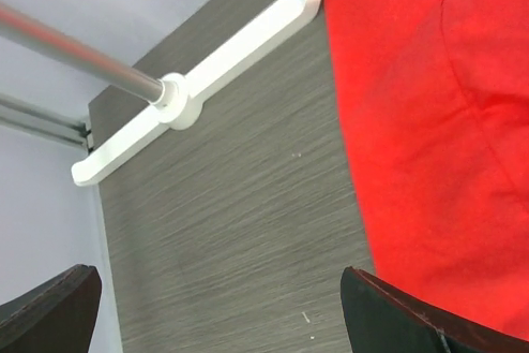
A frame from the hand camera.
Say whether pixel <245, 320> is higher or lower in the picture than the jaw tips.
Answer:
lower
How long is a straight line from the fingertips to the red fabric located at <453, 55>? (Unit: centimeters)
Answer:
26.0
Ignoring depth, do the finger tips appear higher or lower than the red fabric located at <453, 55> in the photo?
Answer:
lower
